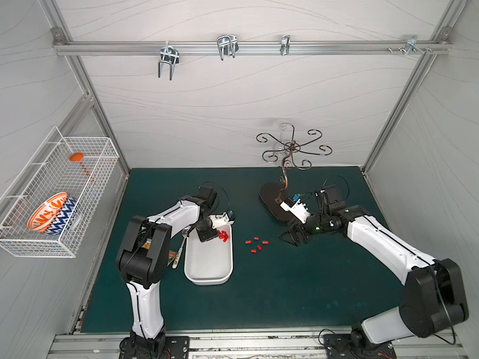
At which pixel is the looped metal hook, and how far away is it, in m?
(228, 44), 0.779 m
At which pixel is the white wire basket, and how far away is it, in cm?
(47, 209), 66.2 cm
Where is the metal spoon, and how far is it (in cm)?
(174, 265), 91.6 cm
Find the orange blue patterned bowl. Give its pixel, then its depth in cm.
(52, 218), 58.2 cm
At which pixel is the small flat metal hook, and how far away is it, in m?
(285, 47), 0.794 m
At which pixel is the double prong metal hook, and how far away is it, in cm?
(169, 54), 79.4 cm
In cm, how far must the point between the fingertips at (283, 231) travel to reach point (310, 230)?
11.6
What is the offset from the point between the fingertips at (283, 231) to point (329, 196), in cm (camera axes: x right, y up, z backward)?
9.9, 12.1, 15.8
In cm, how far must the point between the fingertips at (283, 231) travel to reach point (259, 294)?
23.4
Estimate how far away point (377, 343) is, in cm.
62.6
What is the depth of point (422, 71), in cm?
88.4
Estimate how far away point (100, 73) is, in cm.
90.0
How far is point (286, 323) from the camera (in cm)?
80.3
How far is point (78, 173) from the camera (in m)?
0.784
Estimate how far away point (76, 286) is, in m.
0.879
